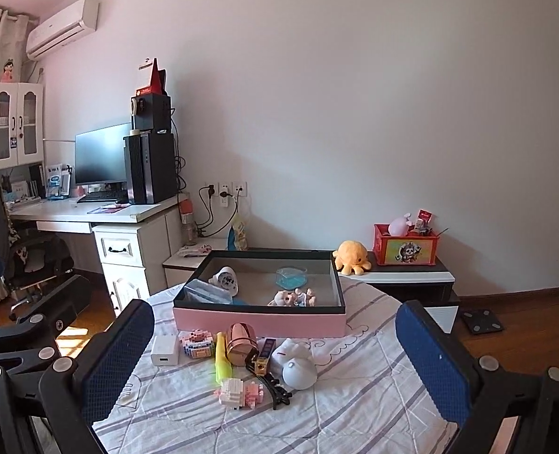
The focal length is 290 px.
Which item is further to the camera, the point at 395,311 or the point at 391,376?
the point at 395,311

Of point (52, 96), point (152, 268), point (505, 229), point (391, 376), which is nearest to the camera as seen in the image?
point (391, 376)

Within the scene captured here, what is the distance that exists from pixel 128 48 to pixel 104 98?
399 mm

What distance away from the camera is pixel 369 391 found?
31.6 centimetres

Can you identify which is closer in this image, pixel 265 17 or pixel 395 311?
pixel 395 311

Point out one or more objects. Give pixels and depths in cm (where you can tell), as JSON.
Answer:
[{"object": "black scale", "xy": [485, 320], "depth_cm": 141.2}, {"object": "low cabinet", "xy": [410, 275], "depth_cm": 129.4}, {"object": "desk", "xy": [100, 212], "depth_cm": 128.9}, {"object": "office chair", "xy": [20, 257]}]

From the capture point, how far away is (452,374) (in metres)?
0.066

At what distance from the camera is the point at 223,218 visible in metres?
1.689

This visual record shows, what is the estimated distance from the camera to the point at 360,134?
147.5 centimetres

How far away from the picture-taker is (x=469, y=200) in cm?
146.3

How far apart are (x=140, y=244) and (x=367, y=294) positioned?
1059 mm

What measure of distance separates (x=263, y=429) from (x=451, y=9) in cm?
210.2

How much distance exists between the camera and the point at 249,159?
1597mm

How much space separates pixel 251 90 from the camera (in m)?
1.495

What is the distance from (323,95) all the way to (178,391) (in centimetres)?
151.1

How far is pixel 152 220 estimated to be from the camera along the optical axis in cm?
132.8

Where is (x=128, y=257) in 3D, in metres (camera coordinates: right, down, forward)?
(-0.719, 0.149, 1.252)

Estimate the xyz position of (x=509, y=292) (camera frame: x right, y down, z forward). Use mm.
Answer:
(1661, 481, 1557)
